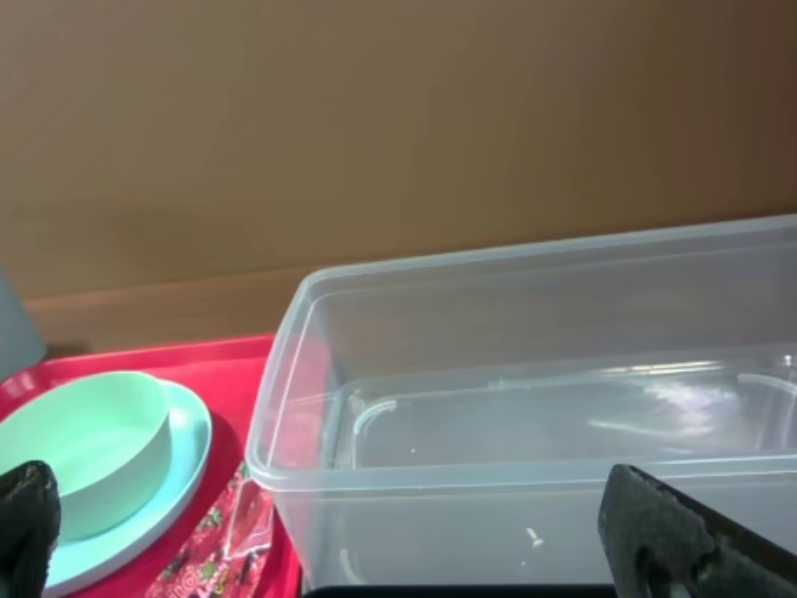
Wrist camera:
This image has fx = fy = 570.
**Question:** Estimate the distance from the fingertips to the red tray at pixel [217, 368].
A) 23.5 centimeters
B) 14.2 centimeters
C) 38.8 centimeters
D) 64.2 centimeters
**Answer:** C

**Question:** Estimate the distance from the fingertips to the plate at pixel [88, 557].
A) 26.7 centimeters
B) 70.5 centimeters
C) 16.4 centimeters
D) 43.4 centimeters
**Answer:** A

